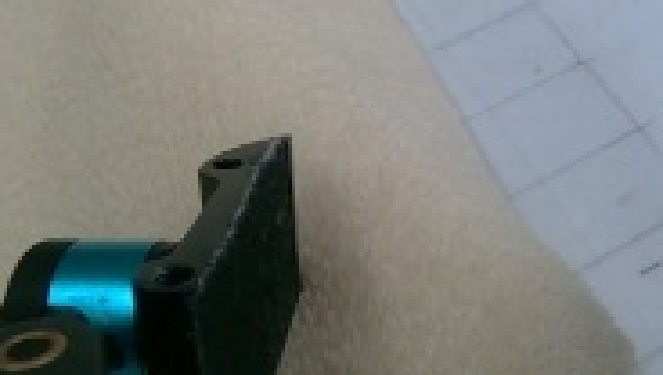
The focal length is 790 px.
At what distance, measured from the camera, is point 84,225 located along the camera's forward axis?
0.145 metres

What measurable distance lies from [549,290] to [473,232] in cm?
1.5

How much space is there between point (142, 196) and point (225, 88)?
25mm

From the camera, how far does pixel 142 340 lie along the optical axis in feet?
0.237

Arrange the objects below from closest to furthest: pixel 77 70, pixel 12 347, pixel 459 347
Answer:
pixel 12 347 → pixel 459 347 → pixel 77 70

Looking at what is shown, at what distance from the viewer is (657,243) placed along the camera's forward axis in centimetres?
14.1

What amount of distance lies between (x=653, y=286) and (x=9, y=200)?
122 millimetres

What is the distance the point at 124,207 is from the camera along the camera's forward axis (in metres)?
0.144

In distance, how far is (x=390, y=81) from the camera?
145 millimetres

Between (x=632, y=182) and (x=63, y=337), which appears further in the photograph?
(x=632, y=182)

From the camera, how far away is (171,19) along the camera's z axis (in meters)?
0.165

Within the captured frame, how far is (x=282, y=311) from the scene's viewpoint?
0.322ft

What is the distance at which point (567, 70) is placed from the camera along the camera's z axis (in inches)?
6.35

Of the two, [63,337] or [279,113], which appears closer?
[63,337]

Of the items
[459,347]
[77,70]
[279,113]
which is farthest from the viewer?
[77,70]

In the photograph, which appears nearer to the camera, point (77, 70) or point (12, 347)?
point (12, 347)

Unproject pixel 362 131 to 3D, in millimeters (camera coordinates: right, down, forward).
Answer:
(6, -10, 136)

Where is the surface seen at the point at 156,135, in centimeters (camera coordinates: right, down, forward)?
(-3.2, -1.0, 15.0)

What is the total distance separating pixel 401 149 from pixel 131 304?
0.064m

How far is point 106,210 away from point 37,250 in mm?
61

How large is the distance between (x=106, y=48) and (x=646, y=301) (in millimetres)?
119

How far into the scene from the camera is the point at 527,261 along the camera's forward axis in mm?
113

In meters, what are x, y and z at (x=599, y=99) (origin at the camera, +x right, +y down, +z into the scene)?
(0.056, -0.018, 0.157)
